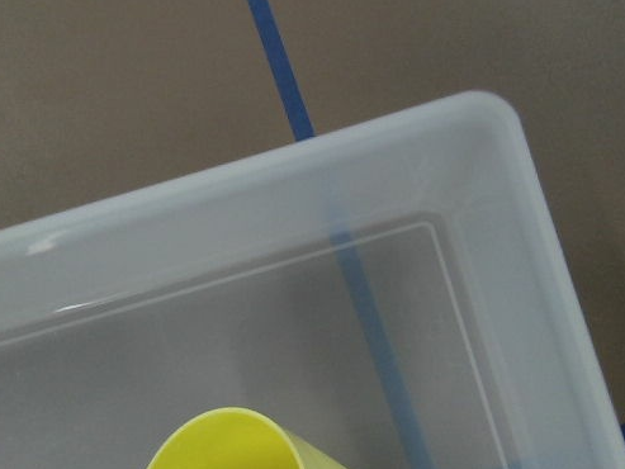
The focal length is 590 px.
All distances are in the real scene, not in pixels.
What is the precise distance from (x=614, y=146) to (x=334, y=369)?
172 millimetres

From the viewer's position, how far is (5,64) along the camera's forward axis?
12.69 inches

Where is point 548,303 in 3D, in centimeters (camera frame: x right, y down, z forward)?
(7.5, 2.2, 18.8)

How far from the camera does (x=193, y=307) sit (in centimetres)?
28.4

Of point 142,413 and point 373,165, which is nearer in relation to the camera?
point 373,165

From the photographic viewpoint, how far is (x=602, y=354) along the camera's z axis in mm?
266

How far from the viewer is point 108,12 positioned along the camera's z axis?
324 mm

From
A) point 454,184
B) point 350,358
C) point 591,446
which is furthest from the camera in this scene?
point 350,358

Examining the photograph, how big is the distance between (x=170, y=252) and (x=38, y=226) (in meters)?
0.07

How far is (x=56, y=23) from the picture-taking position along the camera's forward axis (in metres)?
0.33

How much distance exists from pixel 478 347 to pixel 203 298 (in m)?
0.13

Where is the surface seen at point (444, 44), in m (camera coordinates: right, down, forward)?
(0.067, -0.096, 0.304)

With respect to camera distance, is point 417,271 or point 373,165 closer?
point 373,165

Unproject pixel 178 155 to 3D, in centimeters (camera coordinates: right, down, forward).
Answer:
(-6.9, -4.0, 30.3)

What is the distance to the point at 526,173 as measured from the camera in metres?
0.19

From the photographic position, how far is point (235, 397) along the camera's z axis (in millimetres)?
274

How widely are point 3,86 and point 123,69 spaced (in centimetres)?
6.7

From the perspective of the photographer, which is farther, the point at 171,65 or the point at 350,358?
the point at 171,65

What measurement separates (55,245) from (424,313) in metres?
0.16

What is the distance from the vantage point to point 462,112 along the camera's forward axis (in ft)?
0.63

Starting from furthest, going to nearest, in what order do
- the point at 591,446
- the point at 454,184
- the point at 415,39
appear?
the point at 415,39 > the point at 454,184 > the point at 591,446

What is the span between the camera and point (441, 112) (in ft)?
0.63

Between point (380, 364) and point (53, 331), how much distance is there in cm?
16.0
